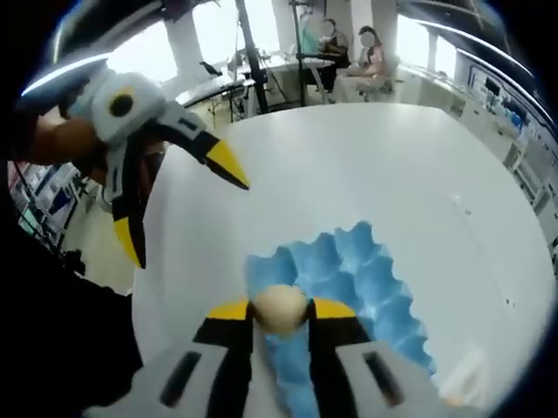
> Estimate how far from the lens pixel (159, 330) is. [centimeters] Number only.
16.7
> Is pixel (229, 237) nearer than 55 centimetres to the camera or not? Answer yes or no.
yes
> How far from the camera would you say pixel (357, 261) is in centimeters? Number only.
17.4
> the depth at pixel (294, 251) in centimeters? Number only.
18.7
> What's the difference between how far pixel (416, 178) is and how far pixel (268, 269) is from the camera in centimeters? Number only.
8.3
